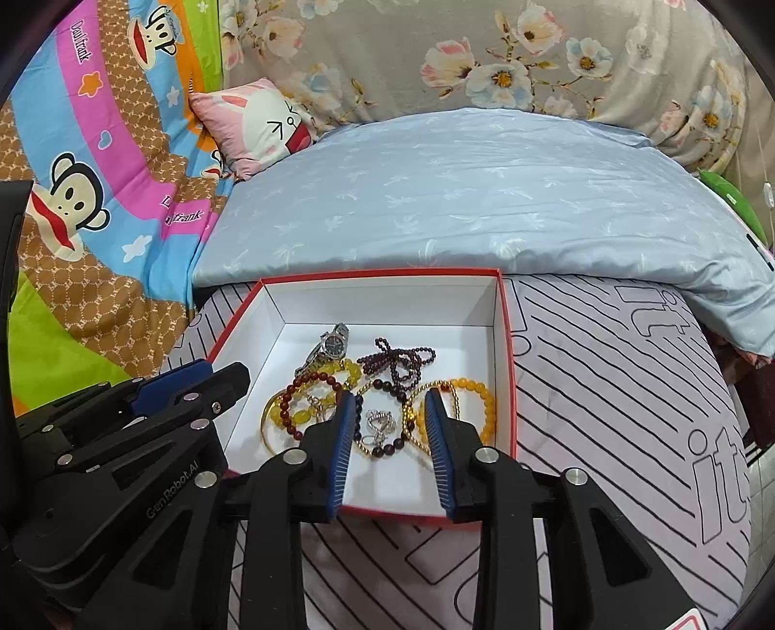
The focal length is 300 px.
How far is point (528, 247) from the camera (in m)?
0.28
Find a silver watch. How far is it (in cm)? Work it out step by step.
Location: (332, 348)
Edge pixels: (295, 372), (348, 335)
Size in pixels = √((348 - 295)² + (372 - 335)²) = 65 px
Real size ≈ 6.0 cm
Depth = focal length · real size / size in pixels = 300 · 6.0 / 65 = 27.7 cm
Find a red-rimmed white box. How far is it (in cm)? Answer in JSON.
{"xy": [456, 311], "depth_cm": 26.2}
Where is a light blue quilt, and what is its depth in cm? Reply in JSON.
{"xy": [512, 191], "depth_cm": 38.7}
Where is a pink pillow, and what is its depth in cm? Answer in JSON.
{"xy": [256, 128], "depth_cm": 66.8}
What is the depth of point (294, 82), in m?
0.74
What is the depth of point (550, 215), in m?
0.33
